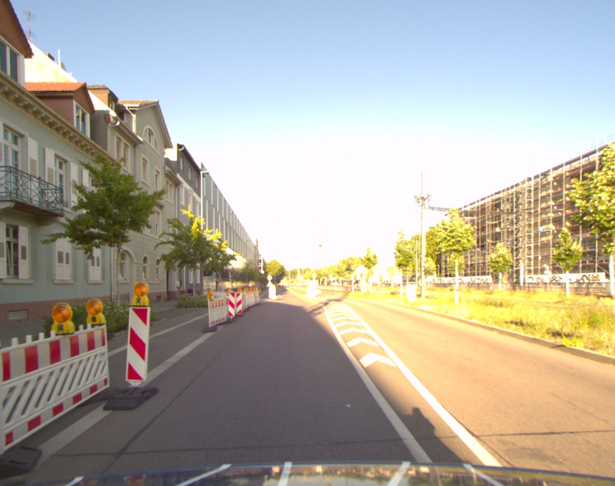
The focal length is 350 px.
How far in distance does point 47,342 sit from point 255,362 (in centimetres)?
422

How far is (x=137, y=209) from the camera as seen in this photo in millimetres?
12171

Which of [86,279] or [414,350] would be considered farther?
[86,279]

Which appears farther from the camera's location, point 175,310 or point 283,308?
point 283,308

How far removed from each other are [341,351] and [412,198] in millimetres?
21293

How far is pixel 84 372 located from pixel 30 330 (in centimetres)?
969

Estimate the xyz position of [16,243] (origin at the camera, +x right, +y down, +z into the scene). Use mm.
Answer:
(-10770, 6, 12426)

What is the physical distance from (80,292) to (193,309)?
7.19 m

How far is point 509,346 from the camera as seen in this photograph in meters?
8.19

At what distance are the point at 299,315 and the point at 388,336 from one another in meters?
7.95

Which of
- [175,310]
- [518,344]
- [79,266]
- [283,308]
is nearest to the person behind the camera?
[518,344]

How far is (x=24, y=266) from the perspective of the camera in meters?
12.7

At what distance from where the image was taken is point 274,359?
748 cm

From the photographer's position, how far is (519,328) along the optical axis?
399 inches

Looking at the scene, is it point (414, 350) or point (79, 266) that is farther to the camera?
point (79, 266)

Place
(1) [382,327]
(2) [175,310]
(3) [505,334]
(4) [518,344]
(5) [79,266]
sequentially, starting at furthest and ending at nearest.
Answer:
1. (2) [175,310]
2. (5) [79,266]
3. (1) [382,327]
4. (3) [505,334]
5. (4) [518,344]

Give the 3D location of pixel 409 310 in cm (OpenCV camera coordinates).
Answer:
(538, 362, 1857)

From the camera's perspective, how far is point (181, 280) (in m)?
32.9

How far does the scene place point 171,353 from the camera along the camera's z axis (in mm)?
8275

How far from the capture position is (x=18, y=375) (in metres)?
3.09

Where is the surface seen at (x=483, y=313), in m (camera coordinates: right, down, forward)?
(7.07, 2.92, 14.25)

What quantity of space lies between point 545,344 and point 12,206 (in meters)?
16.0

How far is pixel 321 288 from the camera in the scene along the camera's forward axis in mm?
79485
